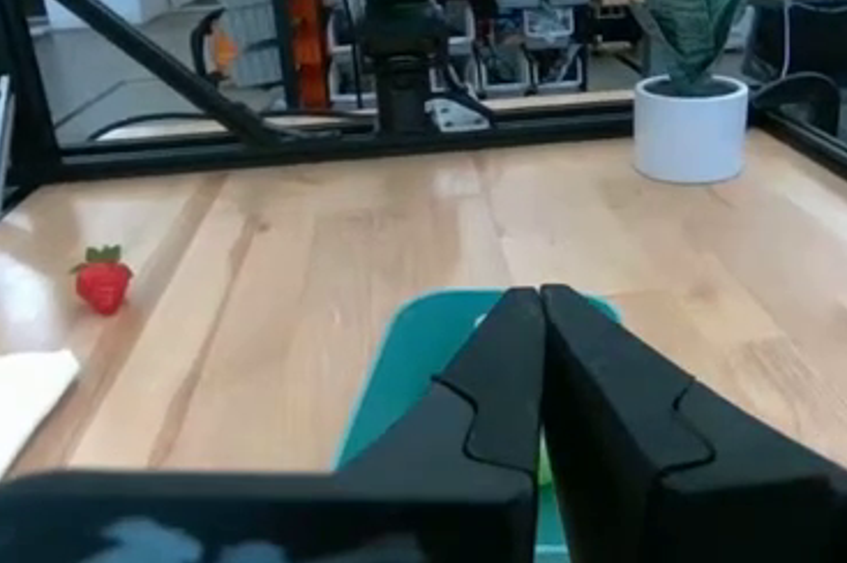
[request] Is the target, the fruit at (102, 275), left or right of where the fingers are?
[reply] left
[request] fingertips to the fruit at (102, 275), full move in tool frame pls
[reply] 9.7 inches to the left, 6.6 inches down, 13.2 inches forward
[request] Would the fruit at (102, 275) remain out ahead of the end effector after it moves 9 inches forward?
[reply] yes
